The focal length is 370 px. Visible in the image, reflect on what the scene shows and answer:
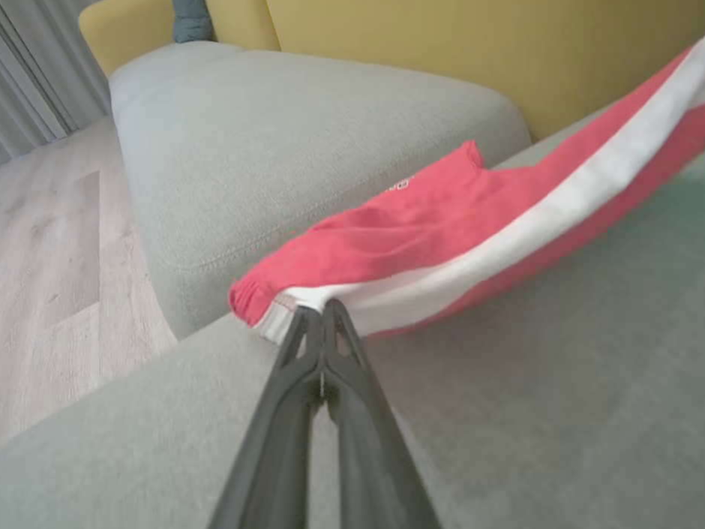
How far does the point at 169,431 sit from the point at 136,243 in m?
1.134

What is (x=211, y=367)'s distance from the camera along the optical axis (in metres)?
0.236

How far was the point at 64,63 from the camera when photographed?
255.7cm

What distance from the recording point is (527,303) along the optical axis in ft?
0.690

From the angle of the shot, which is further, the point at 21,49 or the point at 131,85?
the point at 21,49

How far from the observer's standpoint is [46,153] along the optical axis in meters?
2.443

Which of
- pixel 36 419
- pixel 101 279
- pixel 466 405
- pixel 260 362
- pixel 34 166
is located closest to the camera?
pixel 466 405

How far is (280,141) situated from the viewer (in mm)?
512

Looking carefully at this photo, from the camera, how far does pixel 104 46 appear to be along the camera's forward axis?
6.564 ft

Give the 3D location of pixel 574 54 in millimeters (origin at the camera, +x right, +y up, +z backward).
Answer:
(290, 275, -503)

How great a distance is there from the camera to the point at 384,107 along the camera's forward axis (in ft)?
1.749

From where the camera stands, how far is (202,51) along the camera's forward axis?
148.2 cm

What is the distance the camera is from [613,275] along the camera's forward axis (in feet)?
0.693

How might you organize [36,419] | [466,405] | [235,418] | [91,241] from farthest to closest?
[91,241], [36,419], [235,418], [466,405]

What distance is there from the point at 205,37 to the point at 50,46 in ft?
5.401

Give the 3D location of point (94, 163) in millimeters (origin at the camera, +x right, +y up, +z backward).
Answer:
(-1436, 566, -1923)

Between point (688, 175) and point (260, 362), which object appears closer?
point (260, 362)

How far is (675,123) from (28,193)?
2.577 m

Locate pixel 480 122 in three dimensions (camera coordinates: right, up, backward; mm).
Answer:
(169, 189, -509)

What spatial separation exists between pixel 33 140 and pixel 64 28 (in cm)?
87.4

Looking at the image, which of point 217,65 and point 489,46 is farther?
point 217,65

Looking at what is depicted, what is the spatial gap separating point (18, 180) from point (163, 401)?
2790mm

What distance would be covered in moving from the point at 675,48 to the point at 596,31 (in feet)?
0.494
